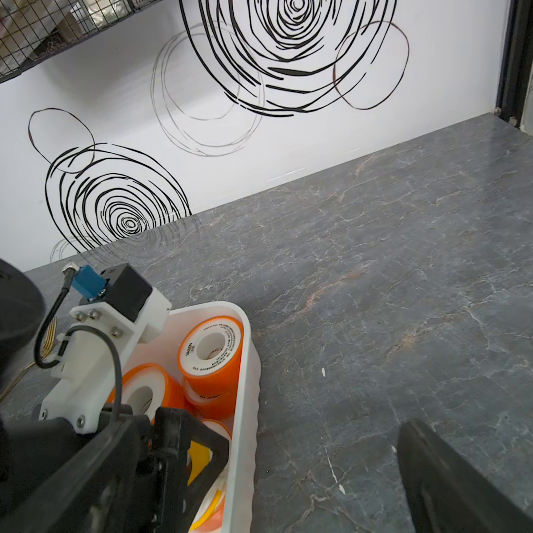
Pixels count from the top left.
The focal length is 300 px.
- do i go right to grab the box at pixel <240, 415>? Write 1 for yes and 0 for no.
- 0
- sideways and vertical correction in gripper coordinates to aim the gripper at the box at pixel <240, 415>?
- 0.8in left and 3.9in down
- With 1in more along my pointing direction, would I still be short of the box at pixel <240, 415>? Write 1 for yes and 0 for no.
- 1
